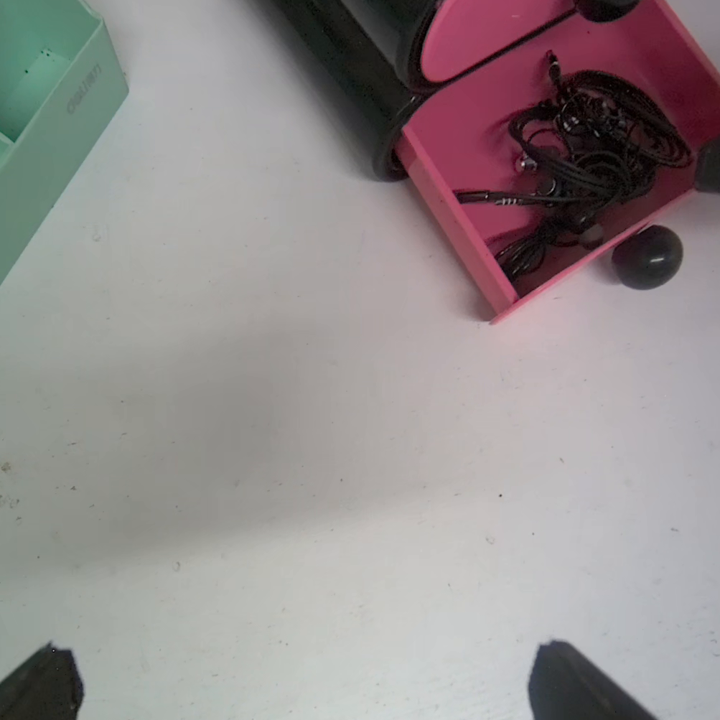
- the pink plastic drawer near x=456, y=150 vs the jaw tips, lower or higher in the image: higher
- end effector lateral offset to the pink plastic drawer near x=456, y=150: right 9 centimetres
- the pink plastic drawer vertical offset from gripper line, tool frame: up 8 centimetres
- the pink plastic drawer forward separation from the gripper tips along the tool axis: 25 centimetres
